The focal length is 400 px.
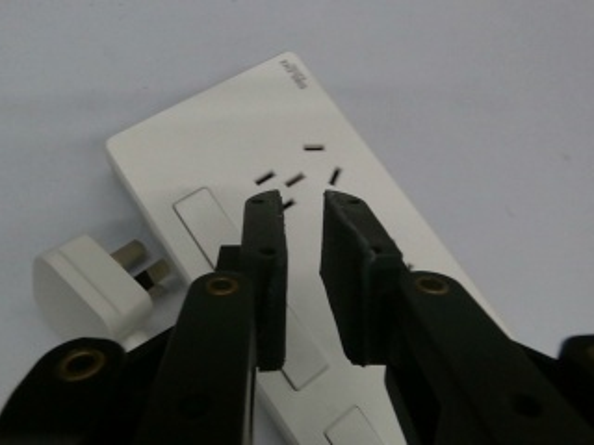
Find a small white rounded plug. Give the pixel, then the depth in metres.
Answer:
[86,286], 0.112 metres

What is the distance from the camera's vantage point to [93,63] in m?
0.171

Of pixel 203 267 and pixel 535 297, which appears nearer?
pixel 203 267

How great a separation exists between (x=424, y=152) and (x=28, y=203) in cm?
17.2

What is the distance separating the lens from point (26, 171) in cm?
15.2

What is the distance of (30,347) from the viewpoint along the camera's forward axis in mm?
135

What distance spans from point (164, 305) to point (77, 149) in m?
0.073

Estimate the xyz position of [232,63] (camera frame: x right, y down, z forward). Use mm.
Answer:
(-30, -74, 186)

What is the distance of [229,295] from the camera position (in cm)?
7.0

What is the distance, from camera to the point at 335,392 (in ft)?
0.428

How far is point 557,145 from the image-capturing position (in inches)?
8.45

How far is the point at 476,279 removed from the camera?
18.2 centimetres

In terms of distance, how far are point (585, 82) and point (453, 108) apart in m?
0.089

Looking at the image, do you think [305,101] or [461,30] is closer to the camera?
[305,101]

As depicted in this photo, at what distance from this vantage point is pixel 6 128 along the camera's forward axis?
0.155 meters

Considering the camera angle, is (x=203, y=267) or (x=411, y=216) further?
(x=411, y=216)

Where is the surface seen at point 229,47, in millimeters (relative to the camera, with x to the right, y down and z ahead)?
(-32, -83, 188)
